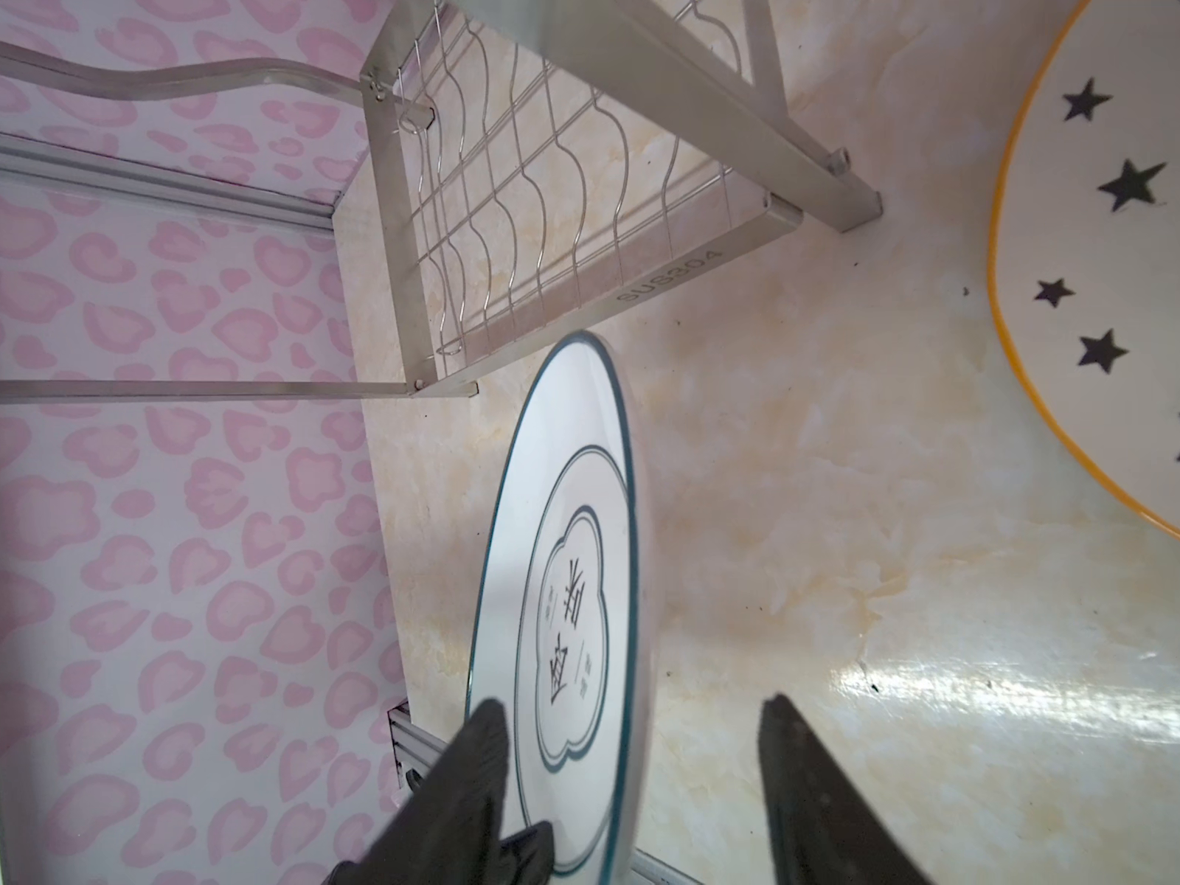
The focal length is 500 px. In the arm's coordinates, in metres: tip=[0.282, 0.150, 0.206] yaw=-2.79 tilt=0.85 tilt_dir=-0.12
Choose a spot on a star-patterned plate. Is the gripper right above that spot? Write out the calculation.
Star-patterned plate: pixel (1165, 223)
Spot straight below the gripper: (917, 521)
Gap right in the picture ≈ 0.069 m
Gap up in the picture ≈ 0.110 m
Picture right, in the arm's axes = (cos(yaw), sin(yaw)) = (cos(-2.79), sin(-2.79)) = (-0.939, -0.344)
Picture up, in the arm's axes = (-sin(yaw), cos(yaw)) = (0.344, -0.939)
Move = gap right × picture right + gap up × picture up = 0.069 × (-0.939, -0.344) + 0.110 × (0.344, -0.939) = (-0.027, -0.127) m
Goal = tip + move = (0.282, 0.150) + (-0.027, -0.127) = (0.255, 0.023) m
Length of the move = √((-0.027)² + (-0.127)²) = 0.130 m
Lined up (within 0.02 m)? 0.130 ≥ 0.02, so no
